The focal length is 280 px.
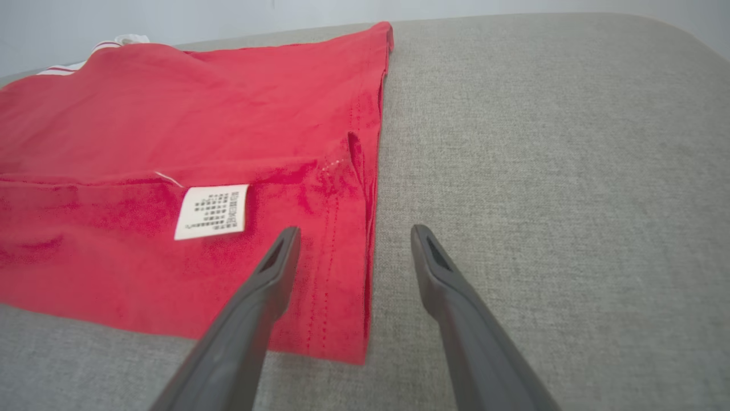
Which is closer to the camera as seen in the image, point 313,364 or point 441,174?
point 313,364

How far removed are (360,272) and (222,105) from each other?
0.565ft

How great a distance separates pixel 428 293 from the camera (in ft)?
0.289

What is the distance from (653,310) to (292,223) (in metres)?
0.151

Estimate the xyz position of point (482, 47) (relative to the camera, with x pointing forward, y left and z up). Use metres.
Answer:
(0.220, -0.092, 0.144)

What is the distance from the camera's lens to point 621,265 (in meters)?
0.109

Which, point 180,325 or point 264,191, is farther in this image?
point 264,191

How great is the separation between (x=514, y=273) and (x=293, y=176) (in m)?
0.113

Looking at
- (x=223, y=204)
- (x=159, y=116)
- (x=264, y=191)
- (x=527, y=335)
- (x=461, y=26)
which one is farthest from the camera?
(x=461, y=26)

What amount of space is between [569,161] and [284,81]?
0.198 m

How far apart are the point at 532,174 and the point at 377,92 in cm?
10.6

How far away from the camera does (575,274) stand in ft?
0.357

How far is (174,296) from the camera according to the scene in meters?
0.124

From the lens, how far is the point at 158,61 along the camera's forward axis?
24.8 cm

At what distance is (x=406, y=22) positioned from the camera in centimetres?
28.1

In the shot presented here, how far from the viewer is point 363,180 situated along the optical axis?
14.1cm

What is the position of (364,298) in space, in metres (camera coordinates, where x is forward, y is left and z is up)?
(0.111, 0.001, -0.028)

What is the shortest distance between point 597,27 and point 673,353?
28.7cm

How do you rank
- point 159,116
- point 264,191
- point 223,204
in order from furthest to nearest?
point 159,116 > point 264,191 > point 223,204

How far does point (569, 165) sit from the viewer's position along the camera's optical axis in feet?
0.454

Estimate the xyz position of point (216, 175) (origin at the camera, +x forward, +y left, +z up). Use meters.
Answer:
(0.147, 0.080, 0.028)

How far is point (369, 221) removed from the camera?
0.434ft

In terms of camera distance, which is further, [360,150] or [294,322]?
[360,150]
